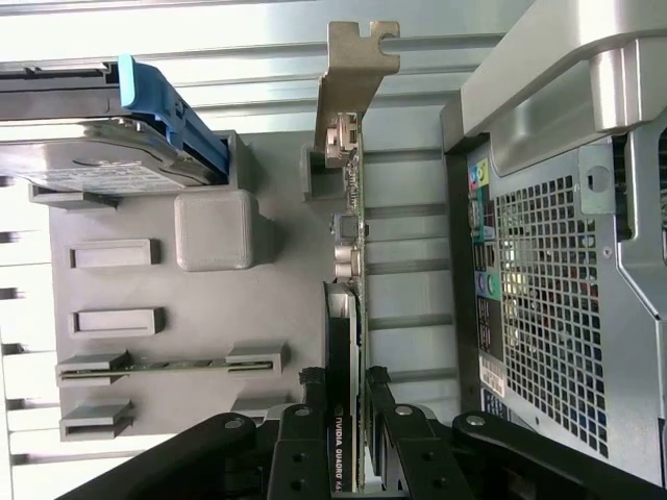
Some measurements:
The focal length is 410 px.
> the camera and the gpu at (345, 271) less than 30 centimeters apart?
yes
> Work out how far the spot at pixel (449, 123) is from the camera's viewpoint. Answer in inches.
Somewhere near 10.4 inches.
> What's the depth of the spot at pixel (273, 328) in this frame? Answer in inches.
Roughly 11.3 inches from the viewpoint.
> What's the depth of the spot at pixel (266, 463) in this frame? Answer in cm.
Estimated at 10.0 centimeters.
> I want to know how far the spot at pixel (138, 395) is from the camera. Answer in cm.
The camera is 28.5 centimeters from the spot at pixel (138, 395).
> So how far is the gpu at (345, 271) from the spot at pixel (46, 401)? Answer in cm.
Looks like 27.3 centimeters.
